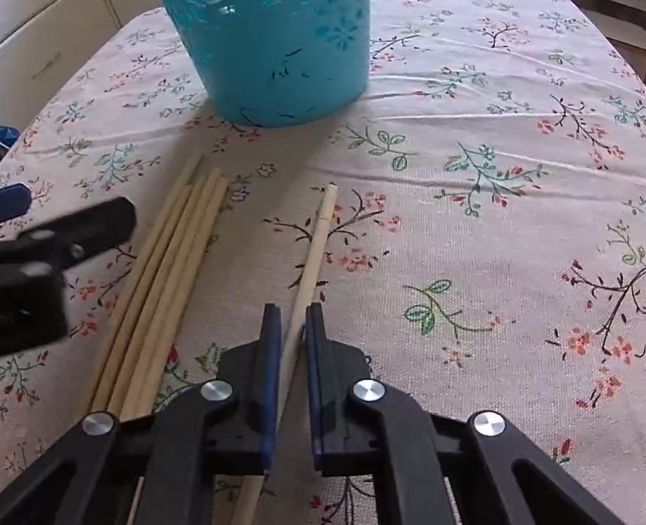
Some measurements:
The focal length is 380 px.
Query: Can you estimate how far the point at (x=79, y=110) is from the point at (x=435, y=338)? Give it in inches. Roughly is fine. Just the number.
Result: 12
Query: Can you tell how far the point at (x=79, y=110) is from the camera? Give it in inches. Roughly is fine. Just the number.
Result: 10
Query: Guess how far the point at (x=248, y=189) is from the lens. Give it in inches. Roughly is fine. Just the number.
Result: 7
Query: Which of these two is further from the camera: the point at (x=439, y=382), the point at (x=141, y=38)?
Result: point at (x=141, y=38)
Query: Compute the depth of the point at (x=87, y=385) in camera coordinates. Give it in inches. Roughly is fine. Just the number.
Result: 5
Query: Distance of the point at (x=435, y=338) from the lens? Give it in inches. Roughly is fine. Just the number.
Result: 5
